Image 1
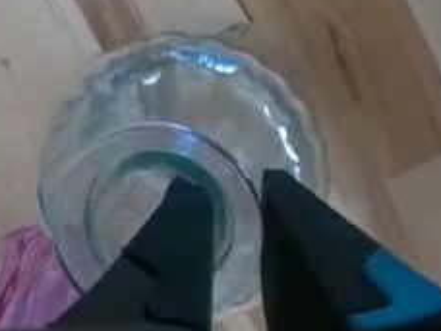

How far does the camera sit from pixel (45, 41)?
0.195 m.
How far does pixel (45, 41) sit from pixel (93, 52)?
0.016 m.
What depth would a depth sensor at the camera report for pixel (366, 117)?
0.195 m.
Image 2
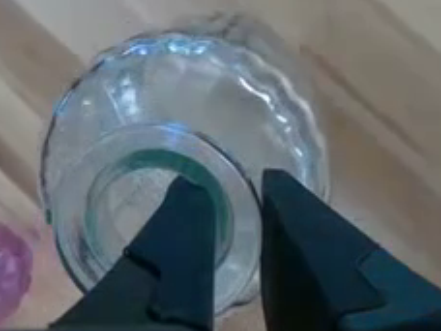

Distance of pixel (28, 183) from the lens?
0.391 m.
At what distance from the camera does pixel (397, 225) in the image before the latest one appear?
0.204 m.
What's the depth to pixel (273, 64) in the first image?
0.193 m.
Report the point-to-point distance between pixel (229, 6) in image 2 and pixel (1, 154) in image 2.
0.171 m.
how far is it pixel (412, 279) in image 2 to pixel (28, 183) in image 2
0.350 m.
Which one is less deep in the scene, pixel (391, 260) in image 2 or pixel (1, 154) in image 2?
Pixel (391, 260) in image 2.
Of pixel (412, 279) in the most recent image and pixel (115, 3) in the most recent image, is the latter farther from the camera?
Yes.
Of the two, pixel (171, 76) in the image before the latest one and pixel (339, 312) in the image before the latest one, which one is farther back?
Pixel (171, 76) in the image before the latest one.
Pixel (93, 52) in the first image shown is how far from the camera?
0.195 m.
